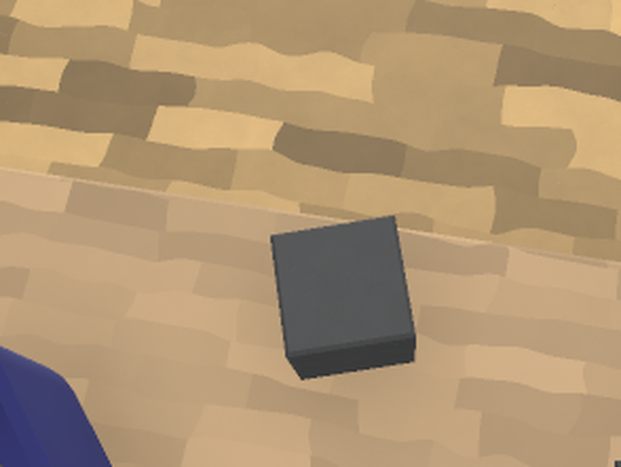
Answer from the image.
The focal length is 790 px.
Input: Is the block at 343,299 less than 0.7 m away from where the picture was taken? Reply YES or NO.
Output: YES
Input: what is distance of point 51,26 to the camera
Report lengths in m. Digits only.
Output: 1.159
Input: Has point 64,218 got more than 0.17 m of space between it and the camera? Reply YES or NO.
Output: YES
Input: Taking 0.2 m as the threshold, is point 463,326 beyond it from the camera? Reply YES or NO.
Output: YES
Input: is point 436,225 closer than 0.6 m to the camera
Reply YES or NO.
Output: NO
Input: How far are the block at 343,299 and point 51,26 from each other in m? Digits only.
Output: 1.007
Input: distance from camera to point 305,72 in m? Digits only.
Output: 1.088
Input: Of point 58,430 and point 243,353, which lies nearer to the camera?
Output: point 58,430
